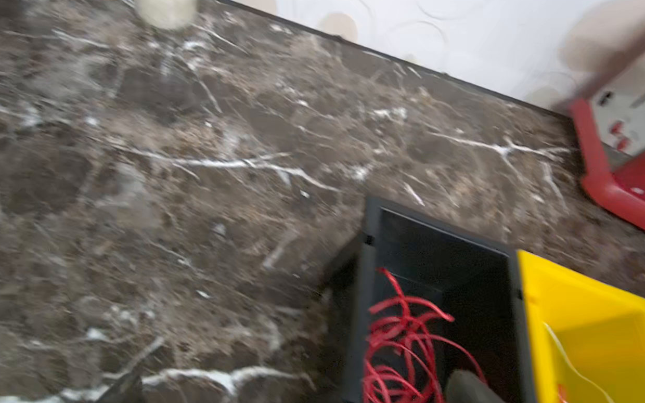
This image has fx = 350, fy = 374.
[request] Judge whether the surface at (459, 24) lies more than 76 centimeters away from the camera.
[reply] no
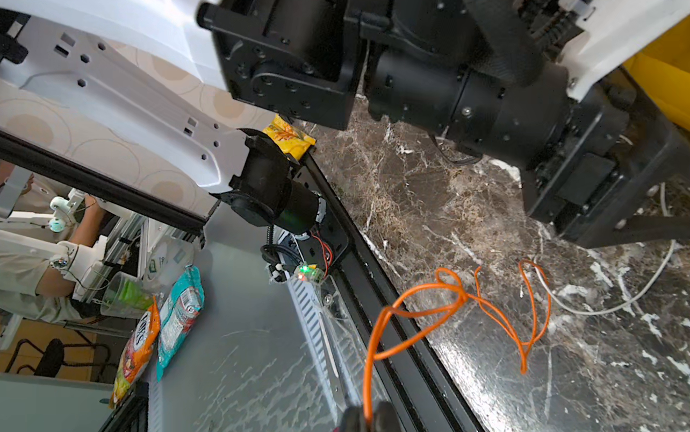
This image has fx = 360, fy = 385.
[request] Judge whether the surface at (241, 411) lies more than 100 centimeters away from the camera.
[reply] no
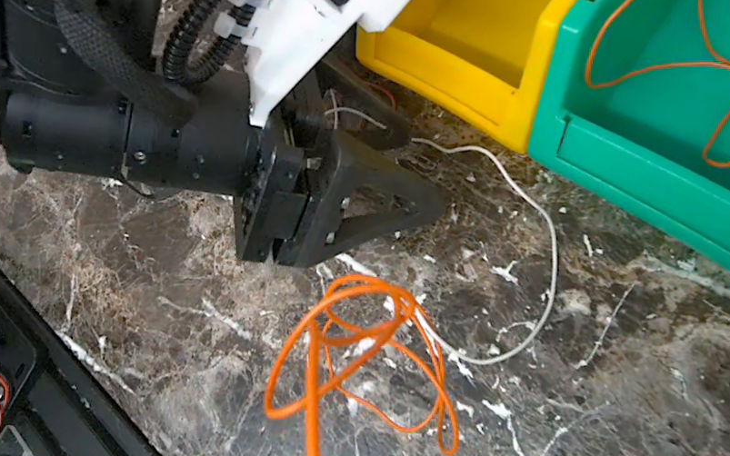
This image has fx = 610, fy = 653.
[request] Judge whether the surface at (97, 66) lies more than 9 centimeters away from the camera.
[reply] yes
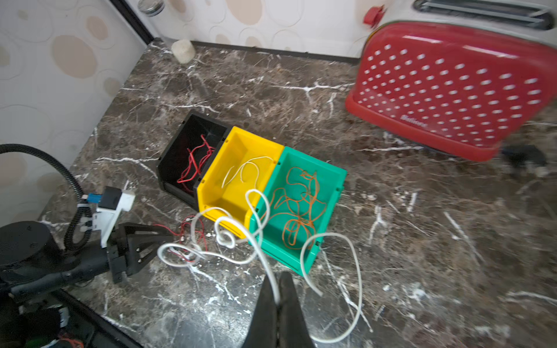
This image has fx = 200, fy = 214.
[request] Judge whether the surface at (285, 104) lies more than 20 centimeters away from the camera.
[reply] yes
